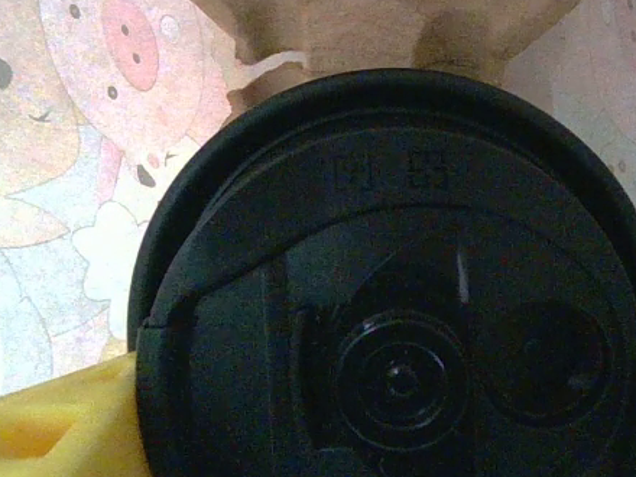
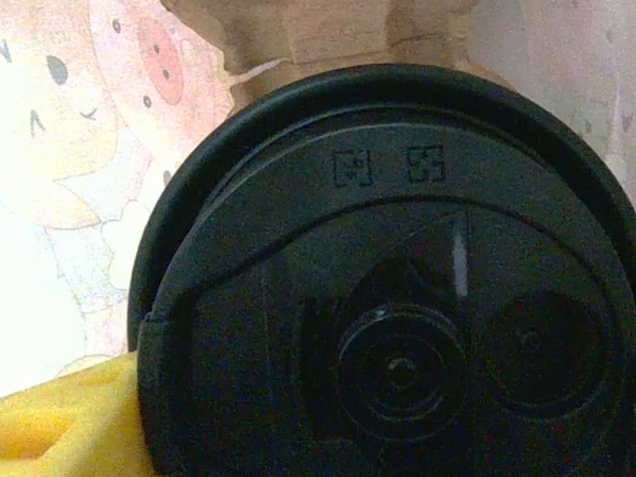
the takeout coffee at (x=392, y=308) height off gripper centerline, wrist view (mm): up by 21
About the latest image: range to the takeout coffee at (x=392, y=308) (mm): 77
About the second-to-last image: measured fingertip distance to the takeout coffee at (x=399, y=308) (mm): 25
